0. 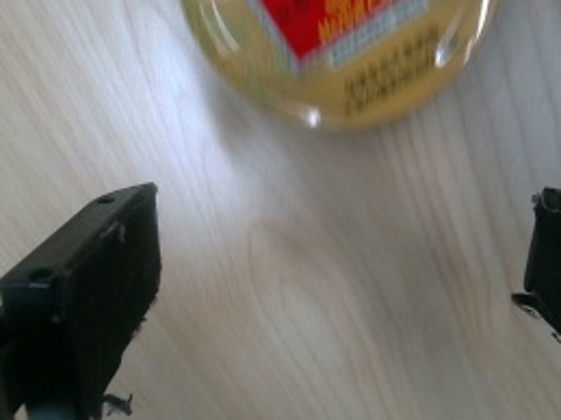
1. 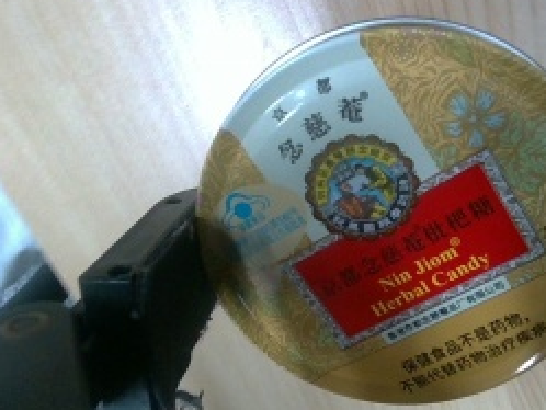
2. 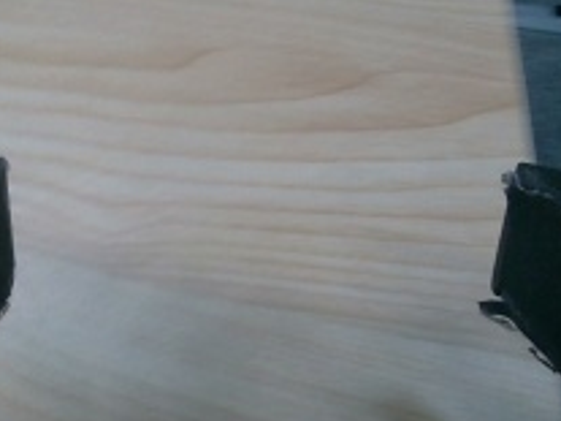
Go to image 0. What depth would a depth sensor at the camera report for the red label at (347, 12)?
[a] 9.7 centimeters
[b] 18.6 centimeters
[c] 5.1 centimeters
[a]

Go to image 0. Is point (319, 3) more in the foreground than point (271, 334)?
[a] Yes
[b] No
[a]

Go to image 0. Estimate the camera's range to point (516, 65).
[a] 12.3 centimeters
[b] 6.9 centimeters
[a]

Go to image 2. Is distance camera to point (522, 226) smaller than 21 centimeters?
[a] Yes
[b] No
[a]

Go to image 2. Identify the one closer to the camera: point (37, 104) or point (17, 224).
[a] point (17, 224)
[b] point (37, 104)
[a]

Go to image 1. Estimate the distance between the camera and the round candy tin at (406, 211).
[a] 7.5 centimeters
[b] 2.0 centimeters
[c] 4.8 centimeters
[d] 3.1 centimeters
[a]

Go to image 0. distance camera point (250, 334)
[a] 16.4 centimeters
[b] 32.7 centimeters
[a]

